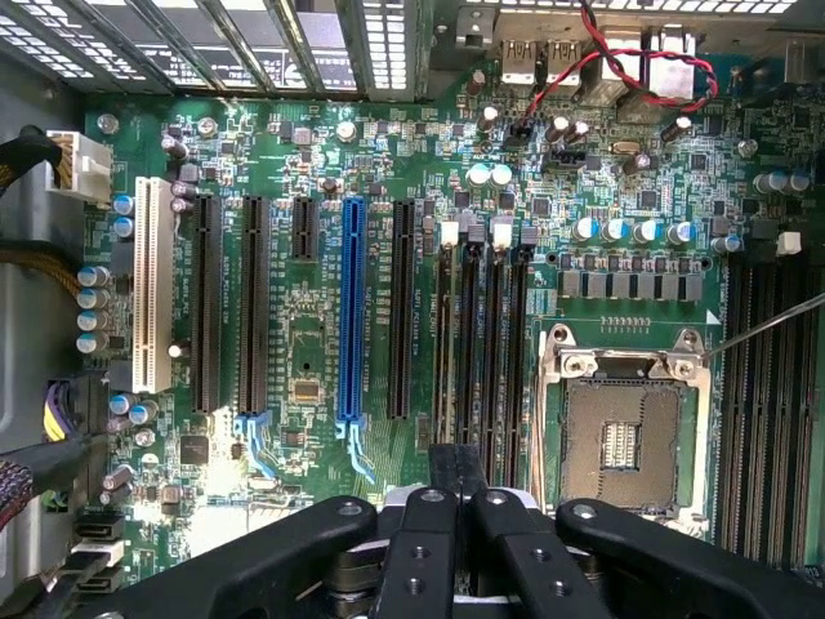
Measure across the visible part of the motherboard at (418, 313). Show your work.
True size ≈ 27.0 cm
Endpoints: (79, 338), (729, 292)
Apparent size = √((729 - 79)² + (338 - 292)²) = 652 px
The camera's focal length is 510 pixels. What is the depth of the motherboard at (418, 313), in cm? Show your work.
Distance from the camera = focal length · true size / apparent size = 510 · 27.0 / 652 = 21.1 cm
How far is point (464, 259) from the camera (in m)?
0.21
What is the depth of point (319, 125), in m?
0.21
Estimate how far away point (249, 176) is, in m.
0.21
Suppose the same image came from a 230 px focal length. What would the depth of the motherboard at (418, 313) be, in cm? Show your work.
Distance from the camera = focal length · true size / apparent size = 230 · 27.0 / 652 = 9.5 cm
